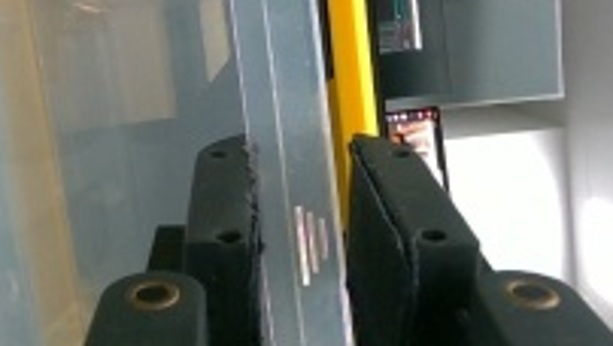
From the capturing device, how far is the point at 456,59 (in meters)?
1.923

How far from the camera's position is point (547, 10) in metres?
1.890

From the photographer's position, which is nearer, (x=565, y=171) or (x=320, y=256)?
(x=320, y=256)

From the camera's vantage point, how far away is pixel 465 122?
135.12 inches

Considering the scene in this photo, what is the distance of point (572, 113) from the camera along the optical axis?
314.0 cm

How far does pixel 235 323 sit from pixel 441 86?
1669 mm

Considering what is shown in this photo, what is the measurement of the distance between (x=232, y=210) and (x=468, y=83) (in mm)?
1930

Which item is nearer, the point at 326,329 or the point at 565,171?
the point at 326,329

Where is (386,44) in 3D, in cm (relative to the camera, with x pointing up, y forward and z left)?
(32.5, 167.7, -19.8)

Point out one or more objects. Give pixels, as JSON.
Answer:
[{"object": "clear drawer", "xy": [65, 125]}]

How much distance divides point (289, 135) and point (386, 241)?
0.061ft

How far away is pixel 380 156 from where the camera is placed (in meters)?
0.101

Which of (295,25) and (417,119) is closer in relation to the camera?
(295,25)

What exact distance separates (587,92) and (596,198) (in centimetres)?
50.1

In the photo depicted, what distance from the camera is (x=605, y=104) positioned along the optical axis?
284.4cm

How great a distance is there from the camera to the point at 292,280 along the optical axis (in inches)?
3.58

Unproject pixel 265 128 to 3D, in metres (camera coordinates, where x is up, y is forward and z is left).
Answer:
(0.006, 0.088, 0.006)

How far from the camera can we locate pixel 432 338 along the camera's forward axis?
0.080 meters
